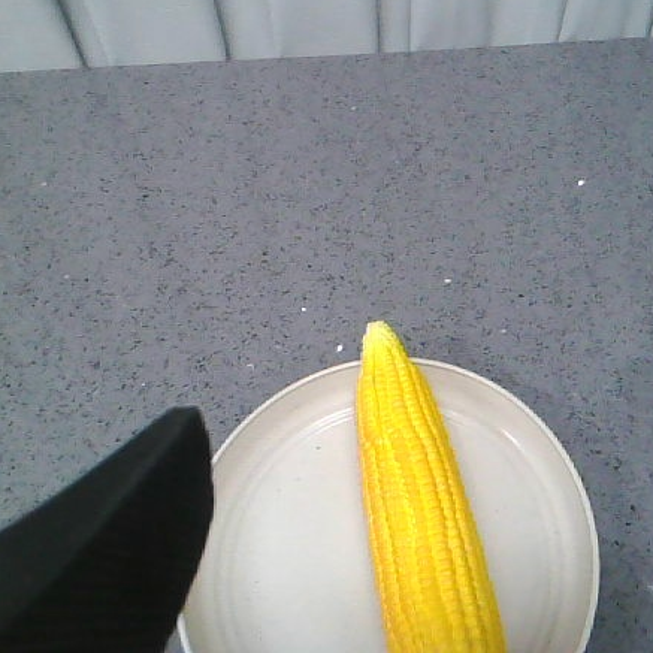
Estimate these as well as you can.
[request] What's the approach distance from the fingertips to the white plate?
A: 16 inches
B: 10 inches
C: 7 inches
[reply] C: 7 inches
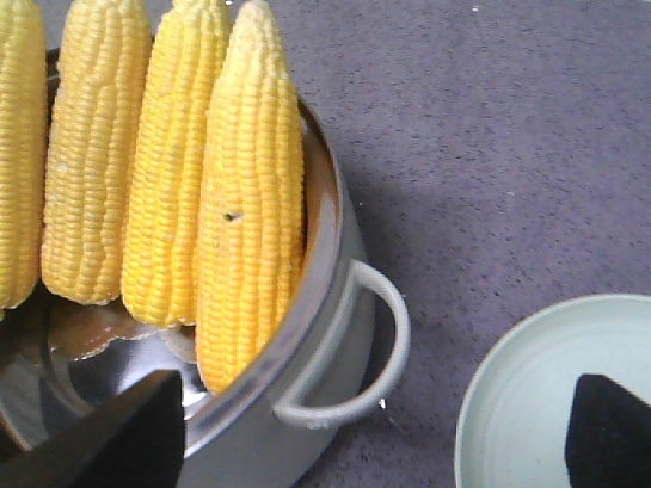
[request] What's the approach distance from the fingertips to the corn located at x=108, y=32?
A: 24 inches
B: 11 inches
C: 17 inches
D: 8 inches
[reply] D: 8 inches
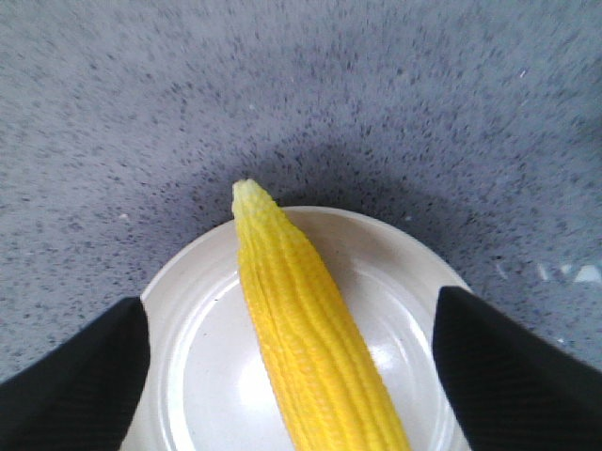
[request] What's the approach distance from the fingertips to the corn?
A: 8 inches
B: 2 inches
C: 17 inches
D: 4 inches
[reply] B: 2 inches
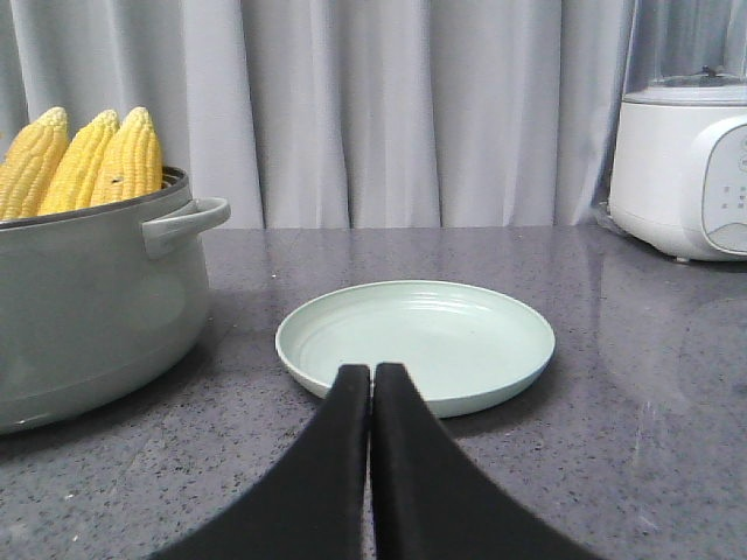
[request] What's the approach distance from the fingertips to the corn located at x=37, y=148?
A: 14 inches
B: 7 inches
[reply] A: 14 inches
